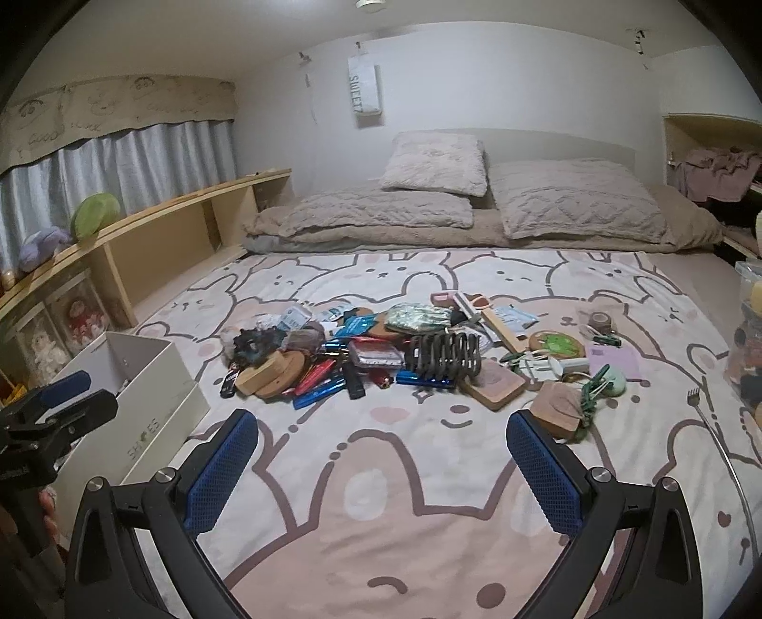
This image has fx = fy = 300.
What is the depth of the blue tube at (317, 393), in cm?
42.4
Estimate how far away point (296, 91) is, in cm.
103.6
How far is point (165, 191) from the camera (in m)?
0.867
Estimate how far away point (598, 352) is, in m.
0.357
